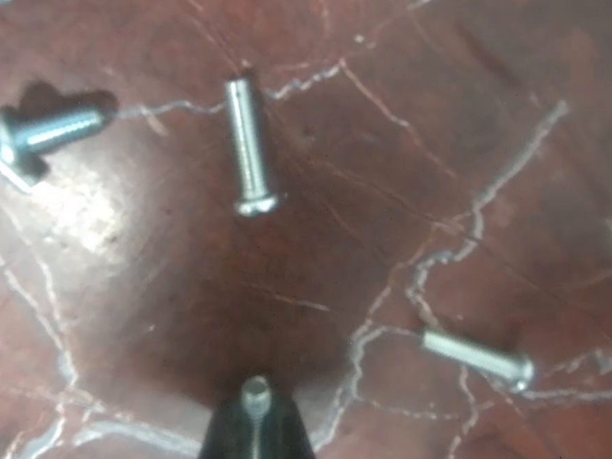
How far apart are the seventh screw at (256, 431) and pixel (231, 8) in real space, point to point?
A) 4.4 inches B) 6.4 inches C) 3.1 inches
C
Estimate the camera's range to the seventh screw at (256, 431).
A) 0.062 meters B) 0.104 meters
B
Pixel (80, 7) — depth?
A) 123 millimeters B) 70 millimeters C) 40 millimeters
B
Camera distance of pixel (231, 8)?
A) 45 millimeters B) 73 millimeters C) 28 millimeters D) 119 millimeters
B
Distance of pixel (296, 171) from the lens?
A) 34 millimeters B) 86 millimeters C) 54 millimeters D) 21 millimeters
B
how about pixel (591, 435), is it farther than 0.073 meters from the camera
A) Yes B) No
A
